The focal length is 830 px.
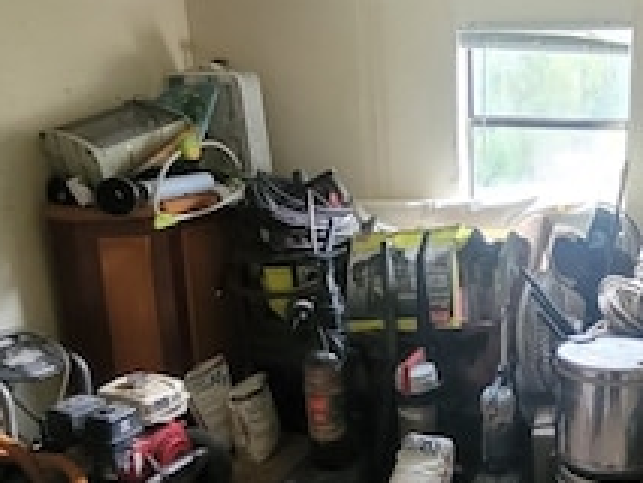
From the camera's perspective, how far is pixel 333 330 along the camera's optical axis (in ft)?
10.3

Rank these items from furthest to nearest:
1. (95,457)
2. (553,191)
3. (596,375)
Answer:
1. (553,191)
2. (95,457)
3. (596,375)

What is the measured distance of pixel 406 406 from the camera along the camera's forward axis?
120 inches

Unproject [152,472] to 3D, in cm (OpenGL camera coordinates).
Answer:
(-55, -79, -295)

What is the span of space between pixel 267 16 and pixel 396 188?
0.96 m

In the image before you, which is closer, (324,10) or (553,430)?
(553,430)

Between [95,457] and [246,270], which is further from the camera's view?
[246,270]

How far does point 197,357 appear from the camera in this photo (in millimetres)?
3589

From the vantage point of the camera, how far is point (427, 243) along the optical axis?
10.3 feet

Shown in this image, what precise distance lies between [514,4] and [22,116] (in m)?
1.93

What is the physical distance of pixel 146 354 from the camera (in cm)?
351

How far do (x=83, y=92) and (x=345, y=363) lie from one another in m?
1.53

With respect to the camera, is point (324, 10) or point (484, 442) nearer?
point (484, 442)

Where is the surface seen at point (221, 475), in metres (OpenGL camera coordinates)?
(-0.34, -0.86, -3.11)

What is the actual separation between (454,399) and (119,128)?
168 centimetres

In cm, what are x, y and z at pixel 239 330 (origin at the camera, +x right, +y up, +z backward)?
(-33, -40, -378)

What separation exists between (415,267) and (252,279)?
2.64ft

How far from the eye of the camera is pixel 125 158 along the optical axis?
11.3ft

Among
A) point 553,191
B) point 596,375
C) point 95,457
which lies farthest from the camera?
point 553,191

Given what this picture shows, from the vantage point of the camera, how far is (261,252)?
11.8 feet

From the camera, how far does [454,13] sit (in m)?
3.52

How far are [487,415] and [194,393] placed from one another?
1.23m

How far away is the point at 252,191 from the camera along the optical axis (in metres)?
3.56
